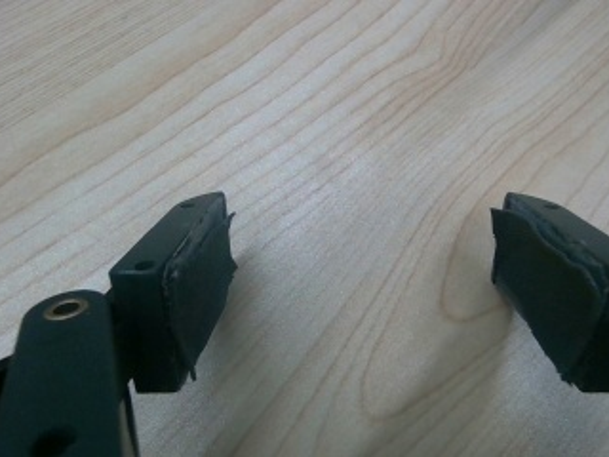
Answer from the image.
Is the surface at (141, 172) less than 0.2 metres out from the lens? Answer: yes
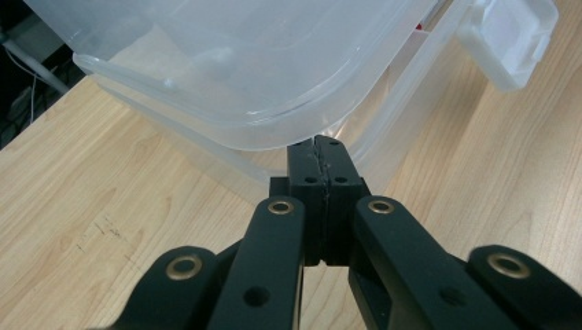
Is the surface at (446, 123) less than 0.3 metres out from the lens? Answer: yes
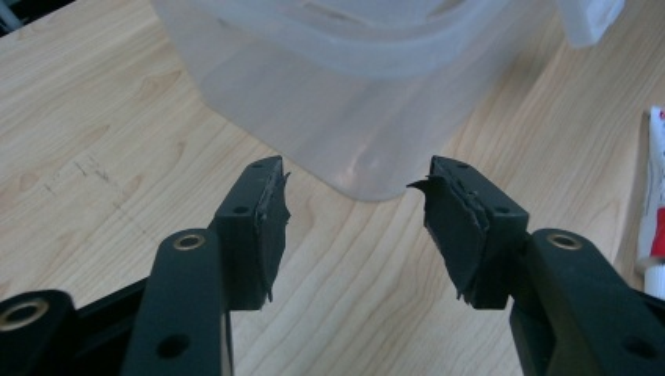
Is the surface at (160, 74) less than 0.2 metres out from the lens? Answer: no
